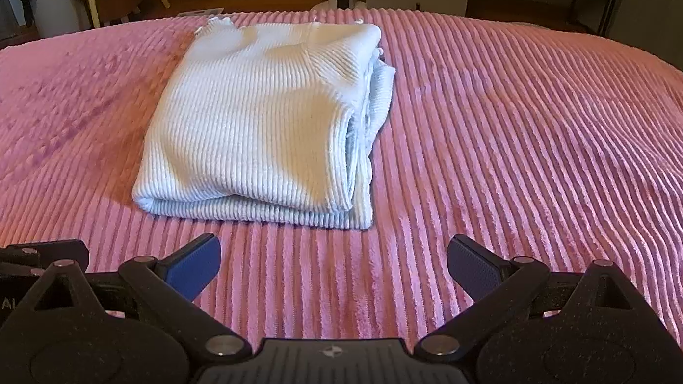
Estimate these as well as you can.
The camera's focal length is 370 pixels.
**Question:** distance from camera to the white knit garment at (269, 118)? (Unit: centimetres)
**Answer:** ~27.7 centimetres.

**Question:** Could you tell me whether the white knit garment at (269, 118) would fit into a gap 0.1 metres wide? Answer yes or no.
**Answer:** No.

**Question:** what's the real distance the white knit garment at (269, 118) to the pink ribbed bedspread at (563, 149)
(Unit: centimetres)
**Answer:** ~27.3 centimetres.

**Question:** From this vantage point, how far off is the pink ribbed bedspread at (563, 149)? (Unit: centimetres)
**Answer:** ~30.4 centimetres.

